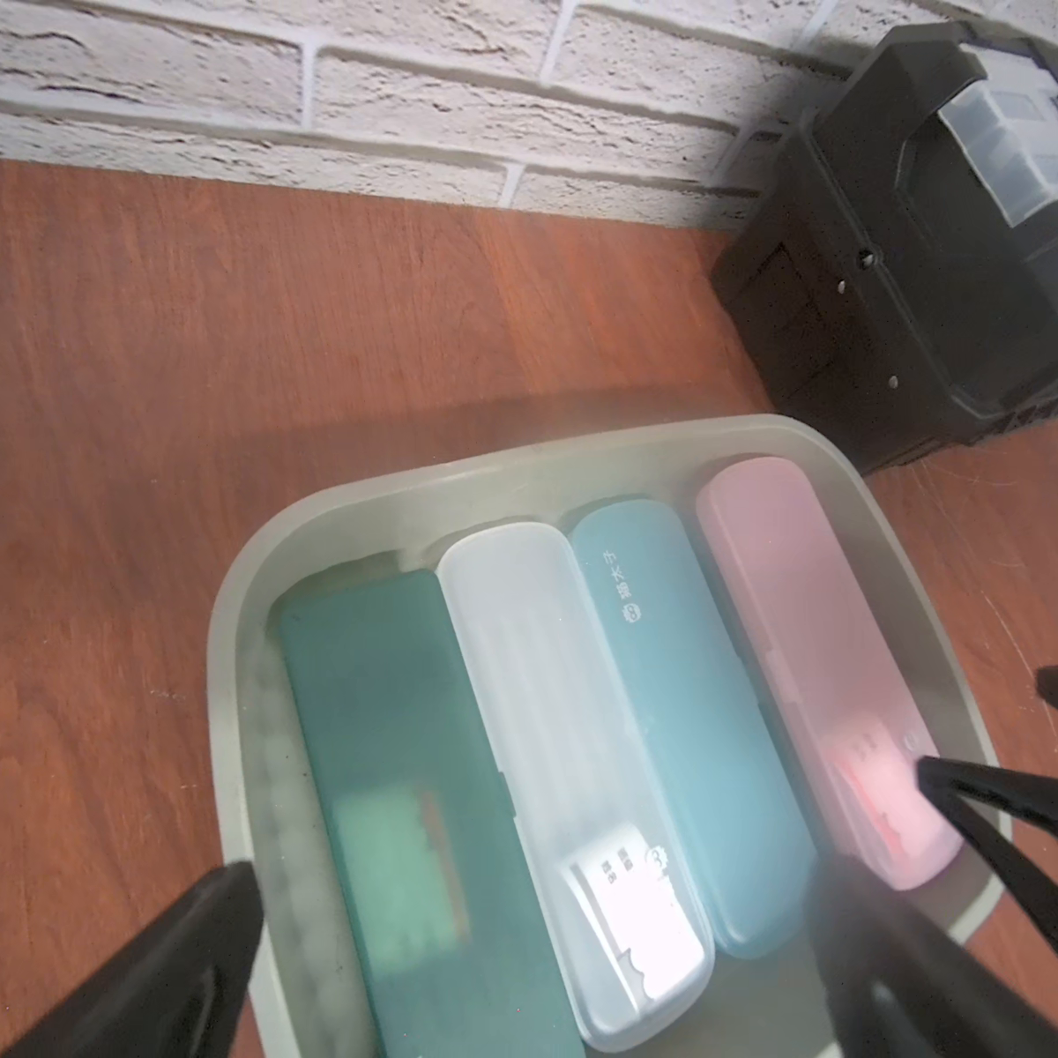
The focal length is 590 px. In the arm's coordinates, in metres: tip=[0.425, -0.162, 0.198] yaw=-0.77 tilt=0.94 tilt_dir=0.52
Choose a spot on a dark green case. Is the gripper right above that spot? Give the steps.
Dark green case: pixel (383, 733)
Spot straight below the gripper: (399, 845)
Gap right in the picture ≈ -0.010 m
Gap up in the picture ≈ 0.039 m
Picture right, in the arm's axes = (cos(yaw), sin(yaw)) = (cos(-0.77), sin(-0.77)) = (0.718, -0.696)
Picture up, in the arm's axes = (-sin(yaw), cos(yaw)) = (0.696, 0.718)
Move = gap right · picture right + gap up · picture up = -0.010 · (0.718, -0.696) + 0.039 · (0.696, 0.718) = (0.020, 0.035) m
Target = tip + move = (0.425, -0.162) + (0.020, 0.035) = (0.445, -0.127) m
Distance to move = √(0.020² + 0.035²) = 0.040 m
Lined up (within 0.02 m)? 0.040 ≥ 0.02, so no
